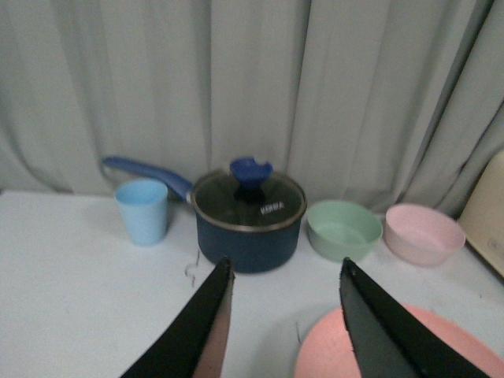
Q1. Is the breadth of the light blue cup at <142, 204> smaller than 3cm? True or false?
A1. false

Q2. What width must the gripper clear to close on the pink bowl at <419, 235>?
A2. 11.4cm

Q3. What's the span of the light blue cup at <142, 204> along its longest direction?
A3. 10.2cm

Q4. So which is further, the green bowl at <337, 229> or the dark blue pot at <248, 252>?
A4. the green bowl

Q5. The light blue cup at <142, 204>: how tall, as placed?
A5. 8.5cm

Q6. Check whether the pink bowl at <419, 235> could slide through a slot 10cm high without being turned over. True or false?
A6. true

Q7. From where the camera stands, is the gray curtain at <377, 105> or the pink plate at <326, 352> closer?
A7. the pink plate

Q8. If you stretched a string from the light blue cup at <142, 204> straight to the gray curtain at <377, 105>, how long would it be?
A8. 39.1cm

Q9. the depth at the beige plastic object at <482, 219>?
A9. 50.2cm

